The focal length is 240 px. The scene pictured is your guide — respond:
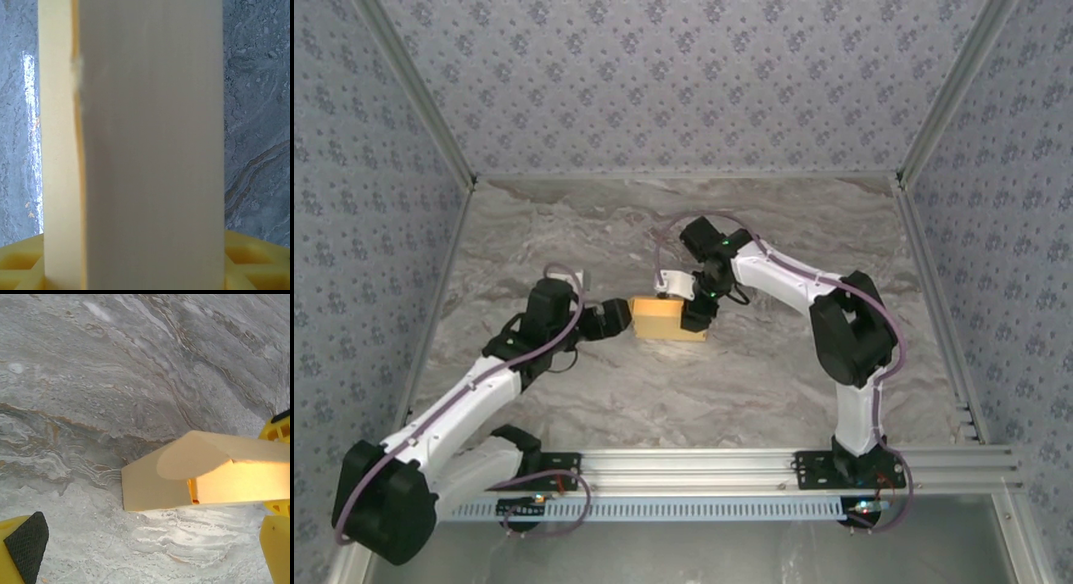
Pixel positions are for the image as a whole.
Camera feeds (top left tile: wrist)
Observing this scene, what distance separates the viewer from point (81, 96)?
51mm

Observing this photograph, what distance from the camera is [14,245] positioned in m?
0.071

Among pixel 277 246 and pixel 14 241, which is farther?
pixel 14 241

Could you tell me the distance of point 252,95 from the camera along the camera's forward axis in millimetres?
156

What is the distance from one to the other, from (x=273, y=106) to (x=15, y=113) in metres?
0.174

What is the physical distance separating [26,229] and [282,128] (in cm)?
18.7

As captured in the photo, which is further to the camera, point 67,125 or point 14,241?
point 14,241

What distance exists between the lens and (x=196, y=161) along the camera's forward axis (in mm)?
57

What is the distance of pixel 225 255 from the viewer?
0.067 metres

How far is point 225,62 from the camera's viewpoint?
0.511ft

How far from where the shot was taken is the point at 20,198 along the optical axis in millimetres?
161

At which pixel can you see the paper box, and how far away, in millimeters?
[147, 150], 54 millimeters

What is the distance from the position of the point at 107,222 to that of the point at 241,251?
1.79 inches

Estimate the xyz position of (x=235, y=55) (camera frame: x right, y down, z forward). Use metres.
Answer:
(0.059, -0.058, 0.156)

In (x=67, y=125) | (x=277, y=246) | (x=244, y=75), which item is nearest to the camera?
(x=67, y=125)

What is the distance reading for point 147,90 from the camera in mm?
54

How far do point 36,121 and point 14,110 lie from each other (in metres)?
0.018

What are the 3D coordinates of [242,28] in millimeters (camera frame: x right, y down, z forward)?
(63, -75, 155)
